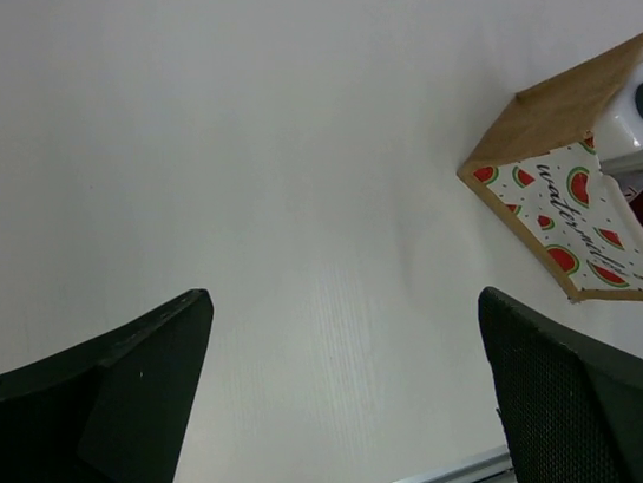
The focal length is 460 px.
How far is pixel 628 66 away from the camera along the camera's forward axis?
0.380 meters

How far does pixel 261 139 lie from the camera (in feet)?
1.401

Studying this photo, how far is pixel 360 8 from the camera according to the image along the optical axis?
0.477m

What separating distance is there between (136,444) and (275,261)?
32.3cm

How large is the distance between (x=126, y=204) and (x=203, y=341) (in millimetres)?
275

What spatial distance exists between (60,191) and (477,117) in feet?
1.389

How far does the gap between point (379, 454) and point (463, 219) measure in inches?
10.05

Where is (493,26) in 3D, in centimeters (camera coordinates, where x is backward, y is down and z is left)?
(-53.8, -25.6, -20.6)

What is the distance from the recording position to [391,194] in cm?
46.9

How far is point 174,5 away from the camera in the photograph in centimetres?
41.0

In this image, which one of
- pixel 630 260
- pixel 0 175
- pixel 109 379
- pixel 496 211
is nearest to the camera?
pixel 109 379

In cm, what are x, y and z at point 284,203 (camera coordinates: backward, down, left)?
(-43.0, -3.5, 3.4)

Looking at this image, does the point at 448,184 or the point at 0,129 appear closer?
the point at 0,129

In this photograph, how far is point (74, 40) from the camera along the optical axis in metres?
0.380

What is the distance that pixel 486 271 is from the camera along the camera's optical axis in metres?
0.501

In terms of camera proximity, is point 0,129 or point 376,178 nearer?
point 0,129

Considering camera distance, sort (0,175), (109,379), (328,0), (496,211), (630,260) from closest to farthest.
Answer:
(109,379), (0,175), (630,260), (328,0), (496,211)

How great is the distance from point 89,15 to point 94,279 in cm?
21.8

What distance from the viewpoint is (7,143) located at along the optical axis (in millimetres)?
358

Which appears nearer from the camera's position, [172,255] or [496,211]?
[172,255]

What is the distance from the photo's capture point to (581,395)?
0.272 feet

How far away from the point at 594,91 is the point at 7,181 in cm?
49.0

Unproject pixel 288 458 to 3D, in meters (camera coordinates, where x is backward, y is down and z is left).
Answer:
(-0.409, 0.193, 0.029)
